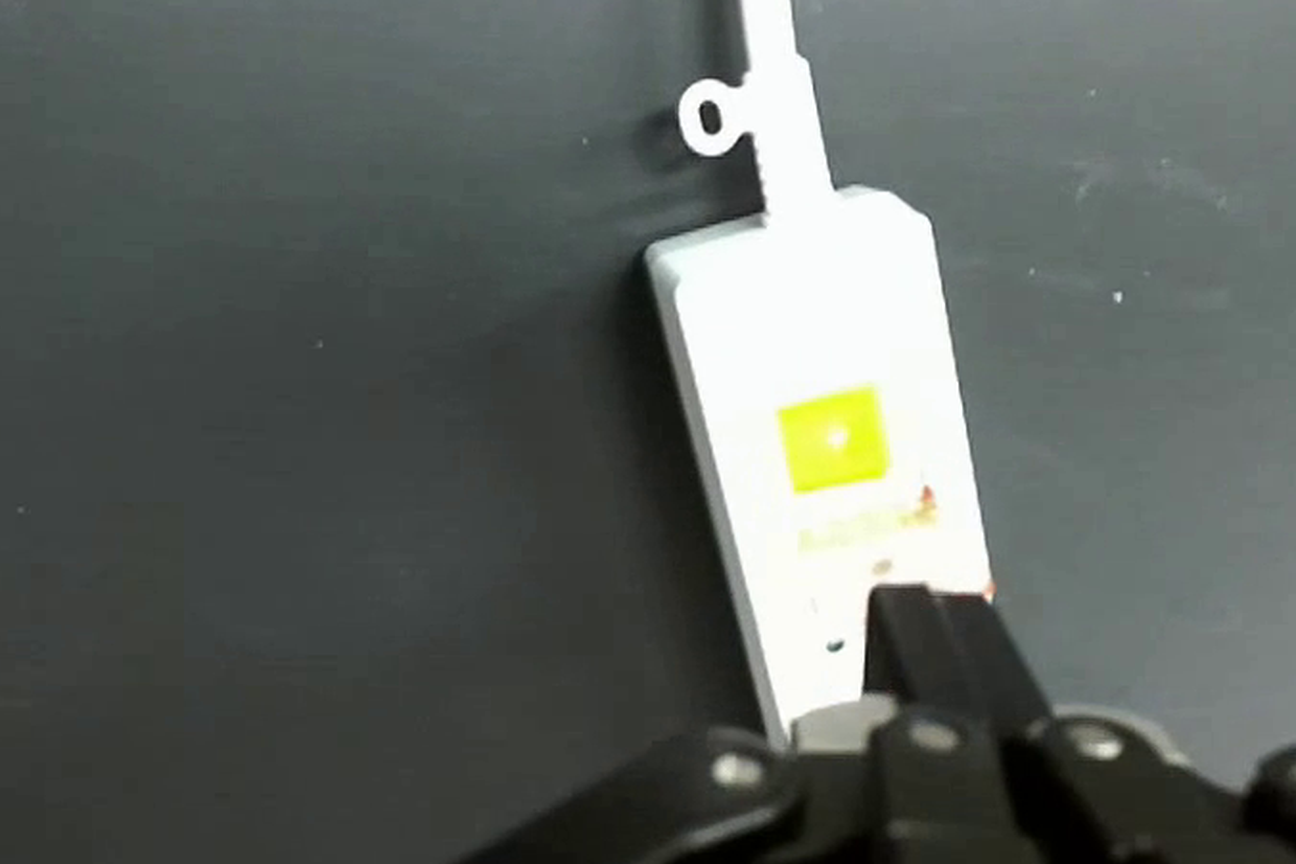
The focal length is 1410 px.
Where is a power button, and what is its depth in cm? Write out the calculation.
Position in the image: (834, 437)
Opposite edges: (785, 451), (885, 430)
Span in the image = √((885 - 785)² + (451 - 430)²) = 102 px
Actual span ≈ 2.0 cm
Depth = focal length · actual span / span in the image = 1410 · 2.0 / 102 = 27.6 cm
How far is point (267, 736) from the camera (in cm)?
31.4
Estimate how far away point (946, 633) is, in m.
0.154
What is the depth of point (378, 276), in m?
0.283
